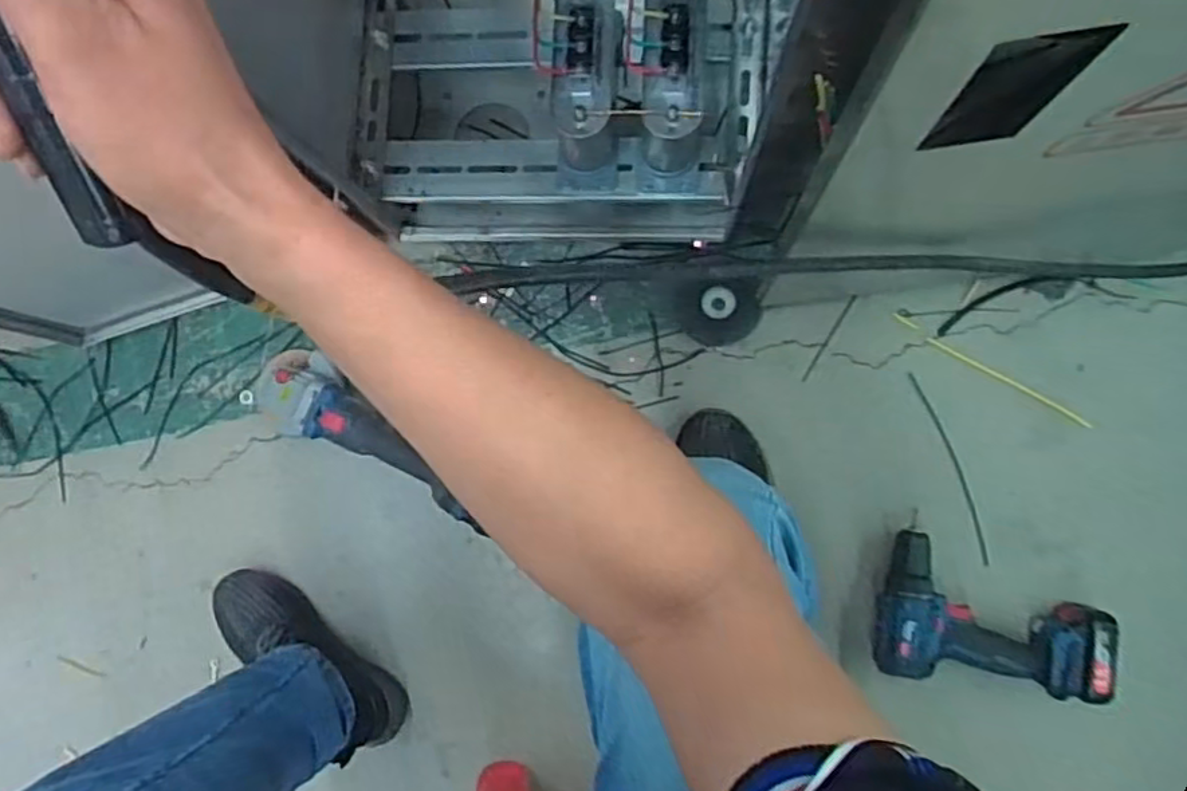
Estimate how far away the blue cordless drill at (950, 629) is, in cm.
90.4
